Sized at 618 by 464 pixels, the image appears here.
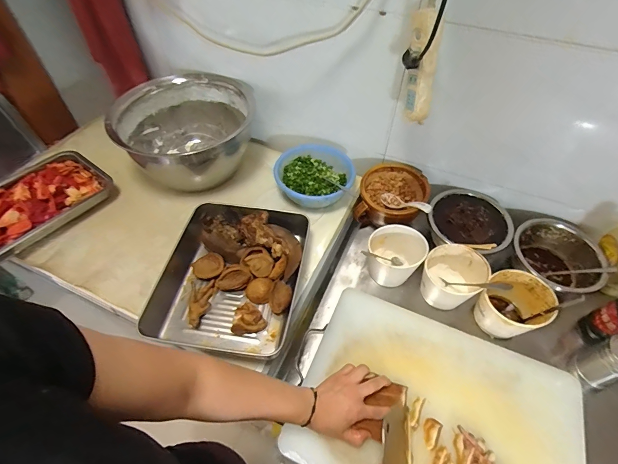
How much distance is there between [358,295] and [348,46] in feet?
1.607

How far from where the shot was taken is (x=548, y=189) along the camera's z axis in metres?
0.769

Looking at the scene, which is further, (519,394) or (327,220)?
(327,220)

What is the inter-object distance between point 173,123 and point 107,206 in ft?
0.856

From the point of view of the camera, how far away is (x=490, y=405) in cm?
56.7

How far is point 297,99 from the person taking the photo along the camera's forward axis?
858 mm

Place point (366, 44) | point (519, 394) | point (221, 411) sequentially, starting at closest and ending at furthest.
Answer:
point (221, 411) < point (519, 394) < point (366, 44)

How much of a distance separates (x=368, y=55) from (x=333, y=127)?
204mm

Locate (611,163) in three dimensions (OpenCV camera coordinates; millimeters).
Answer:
(600, -135, 682)

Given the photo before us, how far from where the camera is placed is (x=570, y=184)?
0.741 meters

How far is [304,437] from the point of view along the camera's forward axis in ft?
1.751

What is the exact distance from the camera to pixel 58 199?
715mm

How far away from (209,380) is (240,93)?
661mm

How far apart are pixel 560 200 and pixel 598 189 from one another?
2.70 inches

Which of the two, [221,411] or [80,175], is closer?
[221,411]

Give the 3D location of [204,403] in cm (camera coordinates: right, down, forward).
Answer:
(-12.2, 20.1, 40.3)

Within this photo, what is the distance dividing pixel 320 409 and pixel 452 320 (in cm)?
35.7

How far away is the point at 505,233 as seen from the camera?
2.333 ft

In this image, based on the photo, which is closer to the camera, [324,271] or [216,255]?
[216,255]

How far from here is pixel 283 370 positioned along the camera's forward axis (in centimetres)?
65.4

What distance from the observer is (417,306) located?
74.3 centimetres

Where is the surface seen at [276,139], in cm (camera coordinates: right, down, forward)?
(-8.7, -24.9, 92.4)

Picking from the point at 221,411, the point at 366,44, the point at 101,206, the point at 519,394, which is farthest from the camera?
the point at 101,206
